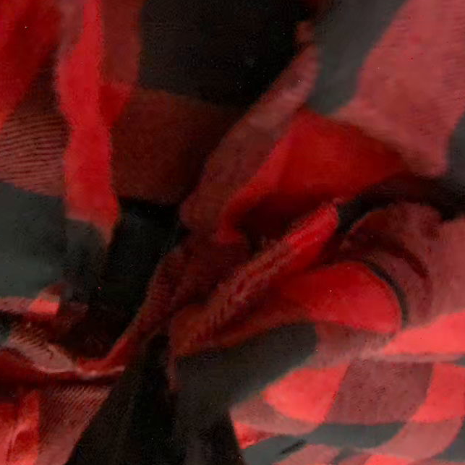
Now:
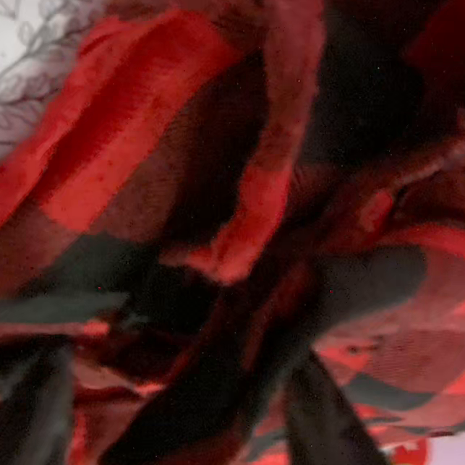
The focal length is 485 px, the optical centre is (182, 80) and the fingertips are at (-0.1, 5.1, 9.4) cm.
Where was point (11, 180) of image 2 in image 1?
out of view
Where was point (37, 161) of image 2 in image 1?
out of view
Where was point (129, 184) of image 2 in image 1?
[12, 125]
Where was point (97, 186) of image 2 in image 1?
out of view
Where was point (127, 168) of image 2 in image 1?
[4, 107]
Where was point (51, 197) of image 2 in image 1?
out of view
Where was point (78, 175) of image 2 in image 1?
out of view
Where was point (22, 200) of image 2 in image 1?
out of view
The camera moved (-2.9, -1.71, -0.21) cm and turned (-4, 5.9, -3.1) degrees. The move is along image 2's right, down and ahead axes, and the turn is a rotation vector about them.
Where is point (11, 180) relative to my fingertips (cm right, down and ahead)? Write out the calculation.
Match in image 1: out of view, so can't triangulate
Estimated depth ≈ 7.6 cm
Right of the camera ≈ -2.6 cm
Down from the camera ≈ 1.4 cm
Offset = (right, down, depth) − fingertips = (-2.6, 1.4, 7.6) − (-0.1, 5.1, 9.4) = (-2.5, -3.7, -1.8) cm
Would the fingertips close on that exact spot? no
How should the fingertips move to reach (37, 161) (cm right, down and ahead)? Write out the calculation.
Match in image 1: out of view, so can't triangulate
Estimated depth ≈ 7.4 cm
Right of the camera = (x − centre x) × depth / focal length = (37 − 182) × 7.4 / 485 = -2.2 cm
Down from the camera = (y − centre y) × depth / focal length = (161 − 80) × 7.4 / 485 = 1.2 cm
Offset = (right, down, depth) − fingertips = (-2.2, 1.2, 7.4) − (-0.1, 5.1, 9.4) = (-2.1, -3.9, -2.0) cm
Would the fingertips close on that exact spot? no
